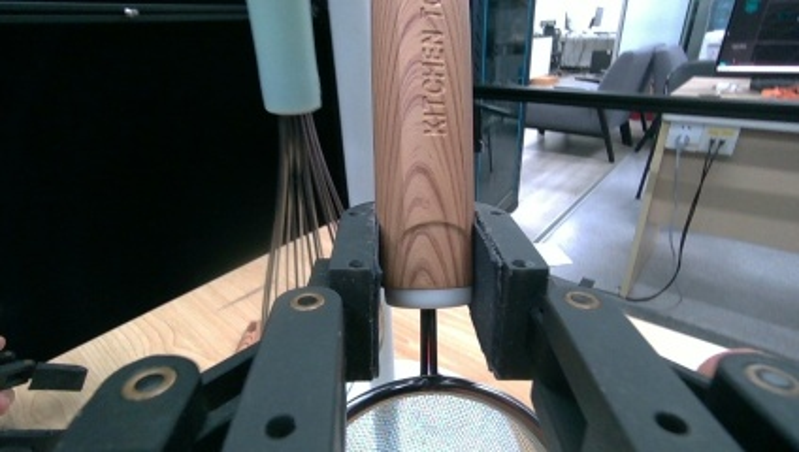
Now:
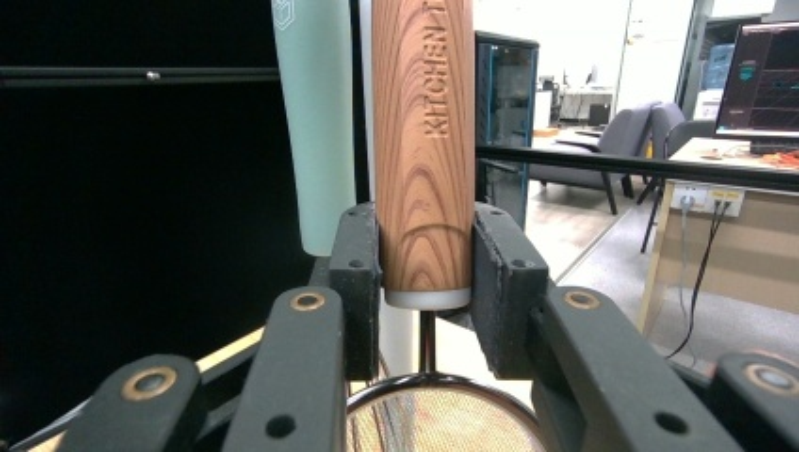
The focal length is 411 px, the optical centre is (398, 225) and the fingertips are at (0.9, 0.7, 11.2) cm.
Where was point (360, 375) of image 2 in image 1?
[292, 137]
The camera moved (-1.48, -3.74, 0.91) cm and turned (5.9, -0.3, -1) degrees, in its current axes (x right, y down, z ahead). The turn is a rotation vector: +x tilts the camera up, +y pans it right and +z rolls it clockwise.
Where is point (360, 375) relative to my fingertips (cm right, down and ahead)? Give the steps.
In image 1: (292, 137)
Lens distortion: small
Without the rotation = (292, 137) rotated by (-5.9, 0.3, 1) degrees = (297, 179)
Parallax in y = 179 - 375 = -196 px
Pixels from centre = 179 - 225 = -46 px
Depth = (focal length × move down - pixels from centre × move ahead) / parallax = (411 × (-3.74) - (-46) × 0.91) / (-196) = (-1537.14 - (-41.86)) / (-196) = -1495.28 / (-196) = 7.6 cm
Right of the camera = (x - centre x) × depth / focal length = (360 - 398) × 7.6 / 411 = -0.7 cm
Down from the camera = (y - centre y) × depth / focal length = (375 - 225) × 7.6 / 411 = 2.8 cm
From the fingertips = (right, down, depth) - fingertips = (-0.7, 2.8, 7.6) - (0.9, 0.7, 11.2) = (-1.6, 2.1, -3.6) cm
Between the fingers? maybe
